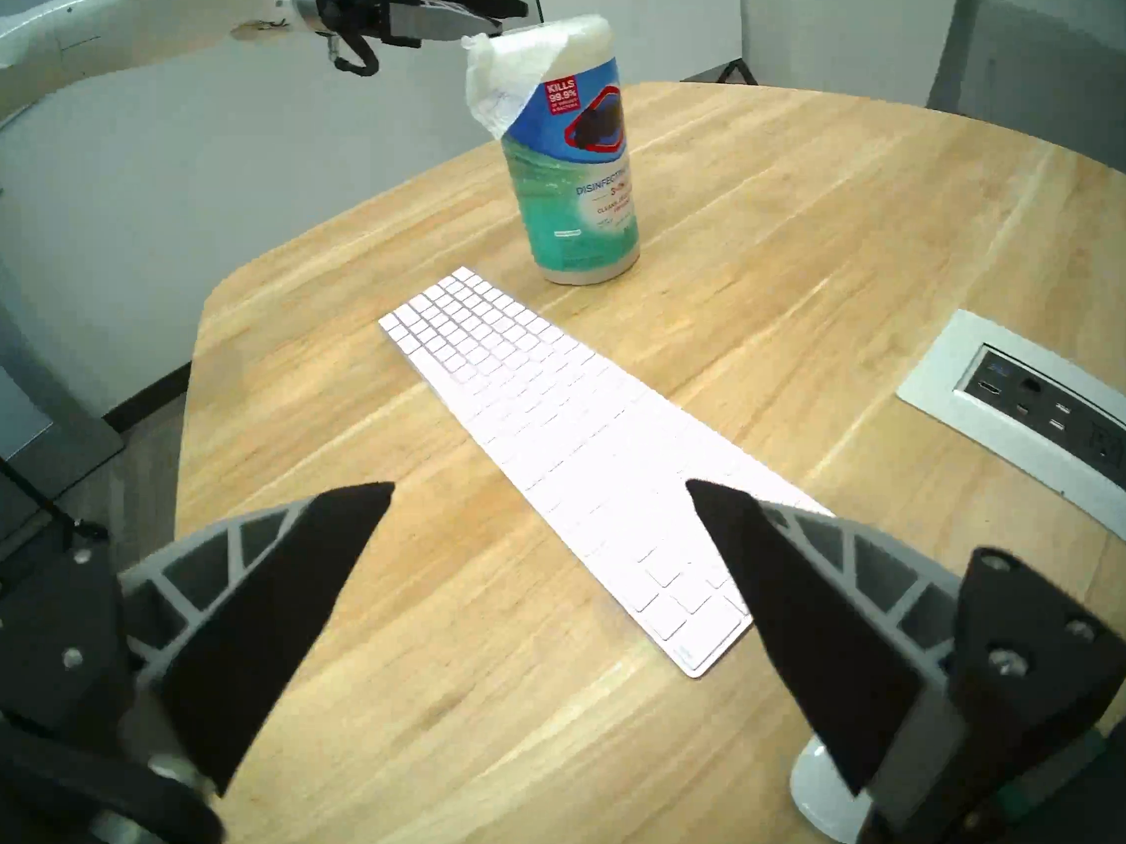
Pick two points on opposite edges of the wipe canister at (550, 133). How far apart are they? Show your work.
Physical size ≈ 21.1 cm
Edges: (533, 26), (574, 283)
Size in pixels = sqrt((574 - 533)^2 + (283 - 26)^2) = 260 px
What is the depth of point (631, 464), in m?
0.298
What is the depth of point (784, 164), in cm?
55.6
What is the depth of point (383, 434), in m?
0.377
